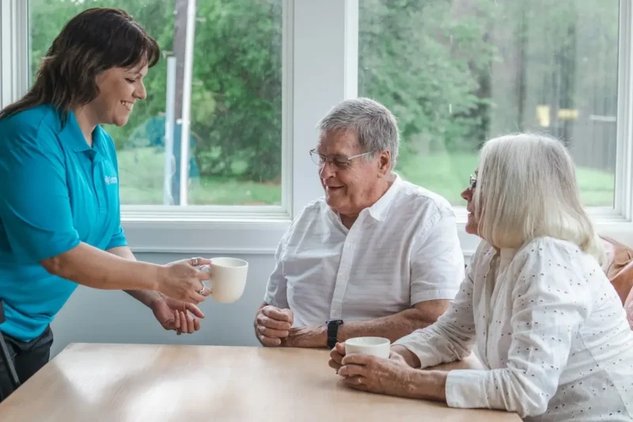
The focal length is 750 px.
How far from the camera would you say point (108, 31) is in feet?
6.28

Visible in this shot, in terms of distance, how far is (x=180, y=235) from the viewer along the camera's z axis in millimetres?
2938

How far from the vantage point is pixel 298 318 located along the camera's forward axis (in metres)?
2.36

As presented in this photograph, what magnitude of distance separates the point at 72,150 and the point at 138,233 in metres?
1.06

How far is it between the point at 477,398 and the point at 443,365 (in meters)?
0.36

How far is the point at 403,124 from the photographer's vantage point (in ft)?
10.0

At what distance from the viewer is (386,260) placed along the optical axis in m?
2.27

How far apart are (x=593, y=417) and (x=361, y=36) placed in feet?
6.08

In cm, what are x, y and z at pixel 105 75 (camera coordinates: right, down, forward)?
(-55, -35, 193)

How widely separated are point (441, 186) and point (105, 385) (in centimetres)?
180

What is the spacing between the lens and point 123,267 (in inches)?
71.5

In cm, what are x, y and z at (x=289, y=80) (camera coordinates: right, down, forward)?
(-11, -52, 295)

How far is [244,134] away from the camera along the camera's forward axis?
308 cm

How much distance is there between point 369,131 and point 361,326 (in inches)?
23.4

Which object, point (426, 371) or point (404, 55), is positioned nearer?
point (426, 371)

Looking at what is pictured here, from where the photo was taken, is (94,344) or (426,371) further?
(94,344)

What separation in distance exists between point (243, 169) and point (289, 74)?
0.44 m

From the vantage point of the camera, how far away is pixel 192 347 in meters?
1.97

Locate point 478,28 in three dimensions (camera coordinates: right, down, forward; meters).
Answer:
(0.65, -0.74, 3.02)

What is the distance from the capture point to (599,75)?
9.91 feet

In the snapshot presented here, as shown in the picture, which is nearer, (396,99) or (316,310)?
(316,310)

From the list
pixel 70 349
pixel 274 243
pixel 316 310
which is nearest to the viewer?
pixel 70 349

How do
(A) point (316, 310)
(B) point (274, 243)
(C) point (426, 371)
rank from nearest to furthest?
1. (C) point (426, 371)
2. (A) point (316, 310)
3. (B) point (274, 243)
